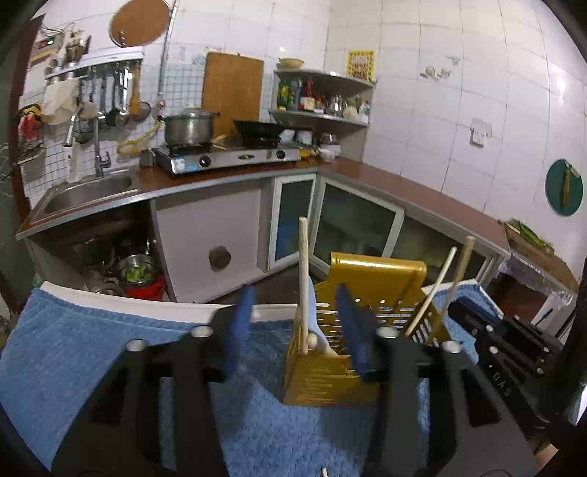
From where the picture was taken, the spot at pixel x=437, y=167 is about 1.26 meters away.
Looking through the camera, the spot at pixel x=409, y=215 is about 0.95 meters away.
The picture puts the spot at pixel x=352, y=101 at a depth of 1.44 meters.
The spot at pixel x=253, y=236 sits 1.26 meters from the camera.
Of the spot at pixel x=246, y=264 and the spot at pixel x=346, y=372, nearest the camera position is the spot at pixel x=346, y=372.
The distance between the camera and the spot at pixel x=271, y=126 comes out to 1.13 meters.
